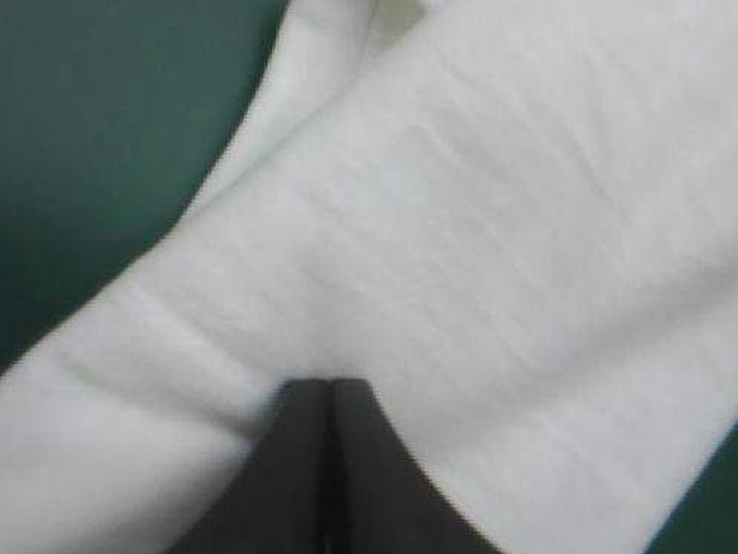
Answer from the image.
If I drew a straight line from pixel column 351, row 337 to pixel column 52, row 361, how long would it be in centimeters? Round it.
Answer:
around 4 centimetres
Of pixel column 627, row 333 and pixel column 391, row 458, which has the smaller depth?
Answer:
pixel column 391, row 458
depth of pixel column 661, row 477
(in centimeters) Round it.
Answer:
around 14 centimetres
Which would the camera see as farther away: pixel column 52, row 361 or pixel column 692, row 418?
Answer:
pixel column 692, row 418
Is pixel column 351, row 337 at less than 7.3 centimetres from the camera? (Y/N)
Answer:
N
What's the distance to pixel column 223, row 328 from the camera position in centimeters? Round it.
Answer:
around 11 centimetres
